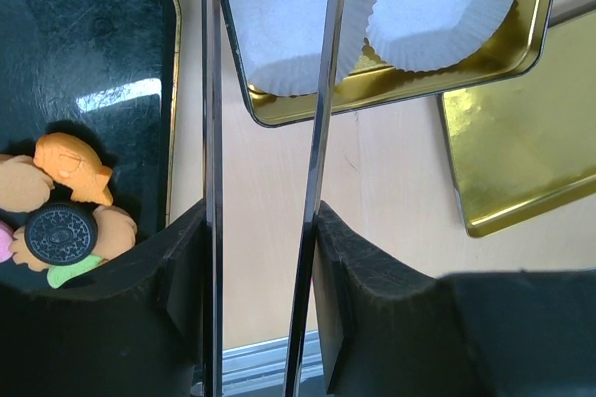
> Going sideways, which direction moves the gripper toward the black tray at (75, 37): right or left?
left
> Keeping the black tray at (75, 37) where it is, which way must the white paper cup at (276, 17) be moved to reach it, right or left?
left
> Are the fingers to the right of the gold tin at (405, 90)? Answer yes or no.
no
